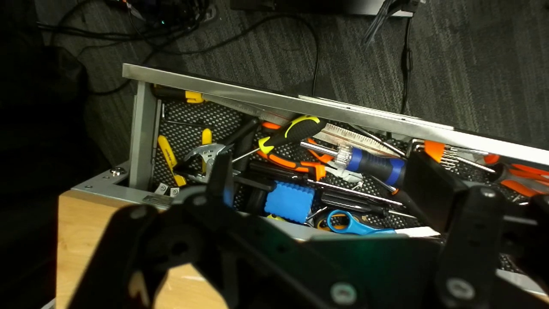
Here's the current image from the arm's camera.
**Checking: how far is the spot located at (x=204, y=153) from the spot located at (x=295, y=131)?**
13.6 cm

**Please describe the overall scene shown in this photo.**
An open metal drawer filled with assorted hand tools is viewed from above, with dark carpet and cables beyond it. Black parts of a gripper extend across the foreground, and a wooden surface is visible at the lower left.

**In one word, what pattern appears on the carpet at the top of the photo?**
Striped

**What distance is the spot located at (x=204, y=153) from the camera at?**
45.2 cm

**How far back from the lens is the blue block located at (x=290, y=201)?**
46.1 cm

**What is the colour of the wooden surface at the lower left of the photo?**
Light tan

